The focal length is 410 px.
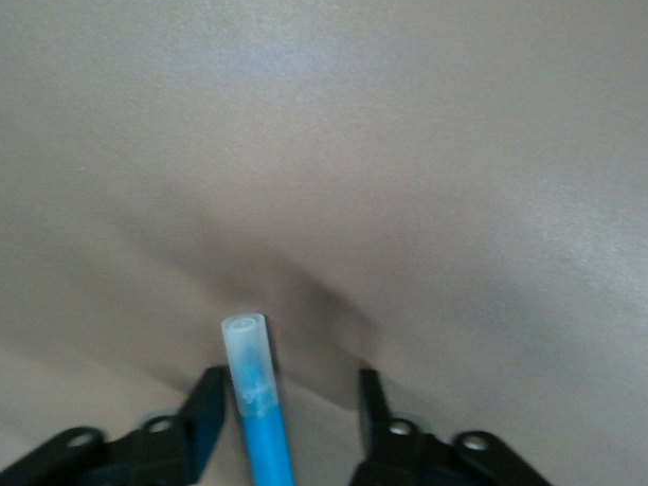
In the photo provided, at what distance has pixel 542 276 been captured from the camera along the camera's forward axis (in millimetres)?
145

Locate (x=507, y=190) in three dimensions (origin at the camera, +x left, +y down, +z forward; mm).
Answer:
(-62, -18, 139)

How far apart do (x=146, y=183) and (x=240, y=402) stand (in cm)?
8.6

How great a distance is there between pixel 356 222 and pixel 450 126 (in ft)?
0.146

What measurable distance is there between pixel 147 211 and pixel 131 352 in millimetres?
57

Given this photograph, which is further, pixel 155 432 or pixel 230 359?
pixel 230 359

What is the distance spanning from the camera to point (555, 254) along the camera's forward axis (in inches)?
5.64

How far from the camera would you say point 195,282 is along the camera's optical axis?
5.91 inches

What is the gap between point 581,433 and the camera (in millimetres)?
159

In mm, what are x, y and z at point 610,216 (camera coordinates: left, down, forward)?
(-98, -9, 140)

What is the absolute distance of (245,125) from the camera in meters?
0.137

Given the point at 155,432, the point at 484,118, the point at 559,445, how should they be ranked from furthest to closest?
the point at 559,445
the point at 484,118
the point at 155,432

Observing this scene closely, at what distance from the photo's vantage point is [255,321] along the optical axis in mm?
148

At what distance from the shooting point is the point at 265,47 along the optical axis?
131 mm

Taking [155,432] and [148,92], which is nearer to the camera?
[155,432]

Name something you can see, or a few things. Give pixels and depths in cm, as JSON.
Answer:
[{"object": "blue marker", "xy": [256, 411], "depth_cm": 14.9}]

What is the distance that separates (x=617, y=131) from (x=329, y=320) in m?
0.116

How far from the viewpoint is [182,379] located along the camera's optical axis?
0.525ft
